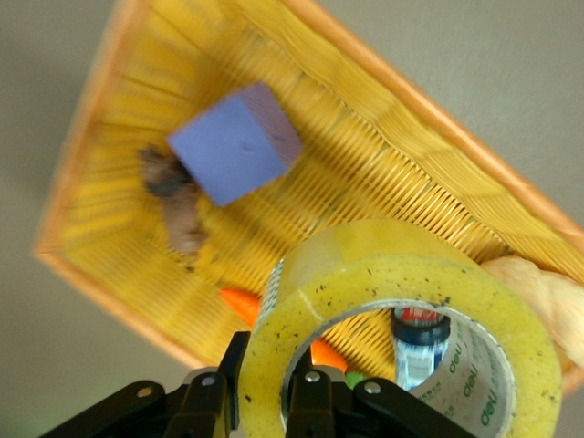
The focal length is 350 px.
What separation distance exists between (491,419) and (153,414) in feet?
0.37

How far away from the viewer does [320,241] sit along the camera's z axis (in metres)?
0.14

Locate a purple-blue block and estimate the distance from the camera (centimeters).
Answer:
(233, 141), 22.7 centimeters

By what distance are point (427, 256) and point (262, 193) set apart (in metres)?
0.21

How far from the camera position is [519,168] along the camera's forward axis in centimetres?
26.2

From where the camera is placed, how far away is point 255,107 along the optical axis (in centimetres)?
22.6

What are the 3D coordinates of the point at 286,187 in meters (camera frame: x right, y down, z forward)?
(-0.007, -0.027, 0.295)

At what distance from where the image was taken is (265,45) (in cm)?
25.3

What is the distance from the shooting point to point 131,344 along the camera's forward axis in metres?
0.40

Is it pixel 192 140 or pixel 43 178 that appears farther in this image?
pixel 43 178

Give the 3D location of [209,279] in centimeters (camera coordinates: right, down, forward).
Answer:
(-8.3, 5.8, 34.5)

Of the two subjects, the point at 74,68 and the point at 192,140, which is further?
the point at 74,68

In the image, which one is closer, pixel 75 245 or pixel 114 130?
pixel 114 130

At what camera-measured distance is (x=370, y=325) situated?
12.96 inches

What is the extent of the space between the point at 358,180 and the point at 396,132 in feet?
0.17

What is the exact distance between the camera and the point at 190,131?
0.758 ft

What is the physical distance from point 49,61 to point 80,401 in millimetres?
412

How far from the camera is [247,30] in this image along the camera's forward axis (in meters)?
0.25
